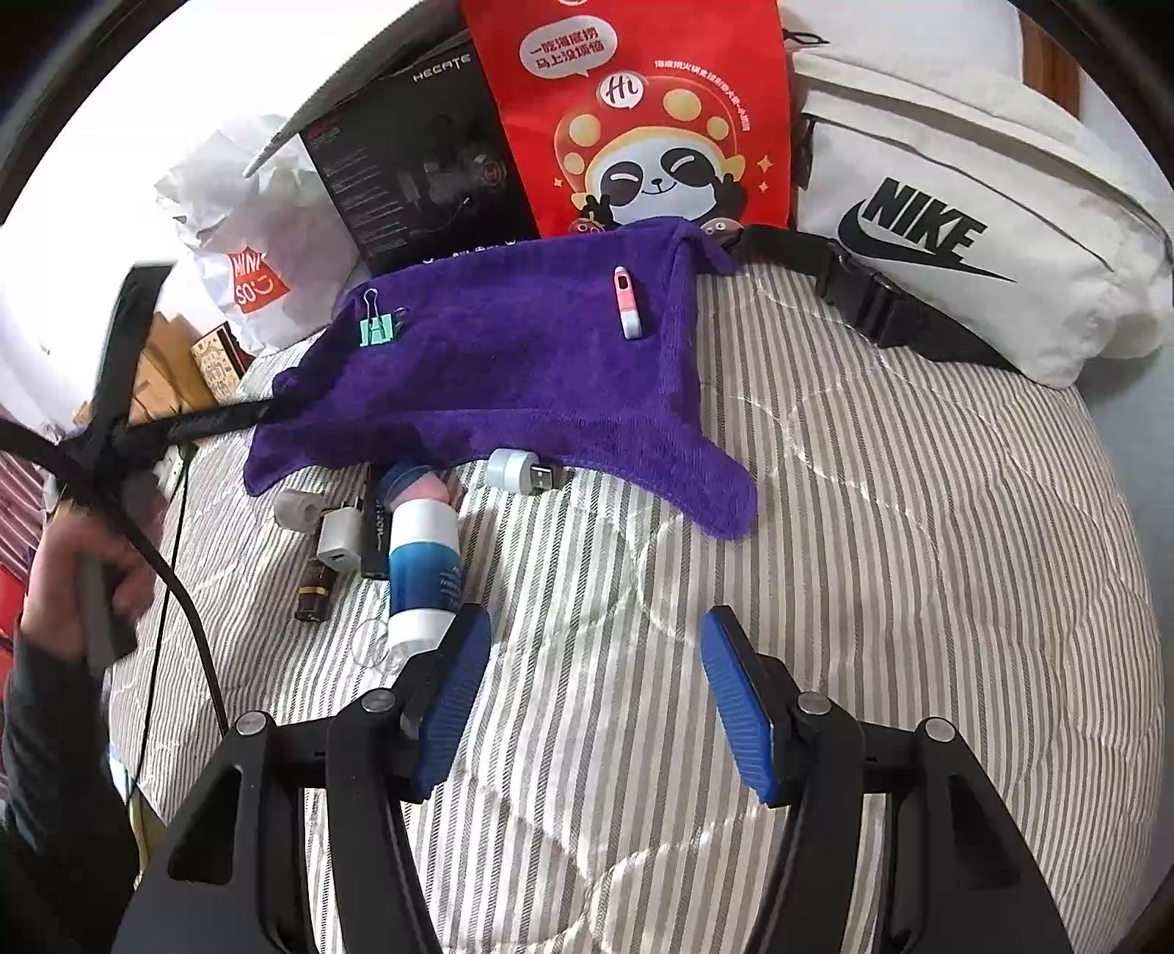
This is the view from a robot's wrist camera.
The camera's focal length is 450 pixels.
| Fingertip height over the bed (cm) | 6.5 |
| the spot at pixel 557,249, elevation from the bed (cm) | 3.3 |
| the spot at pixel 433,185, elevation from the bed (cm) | 10.9 |
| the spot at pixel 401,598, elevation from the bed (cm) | 3.3 |
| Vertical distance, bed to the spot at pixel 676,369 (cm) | 3.6 |
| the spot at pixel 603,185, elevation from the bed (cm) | 7.5 |
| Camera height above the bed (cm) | 19.0 |
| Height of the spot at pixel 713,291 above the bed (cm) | 0.0 |
